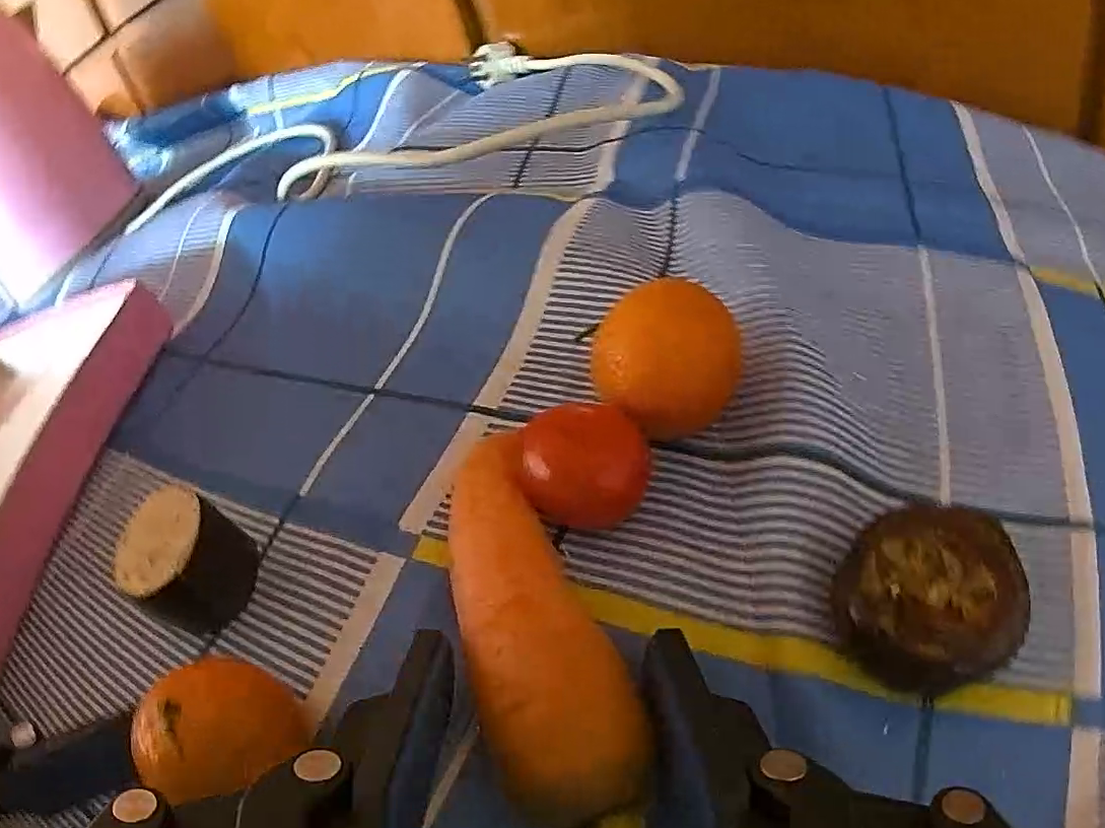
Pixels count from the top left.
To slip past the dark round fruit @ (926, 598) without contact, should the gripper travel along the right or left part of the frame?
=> Left
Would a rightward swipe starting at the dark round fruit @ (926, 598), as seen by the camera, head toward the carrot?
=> No
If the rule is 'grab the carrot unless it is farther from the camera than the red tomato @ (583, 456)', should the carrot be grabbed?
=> Yes
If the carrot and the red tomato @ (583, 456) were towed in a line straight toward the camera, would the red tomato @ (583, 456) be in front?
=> No
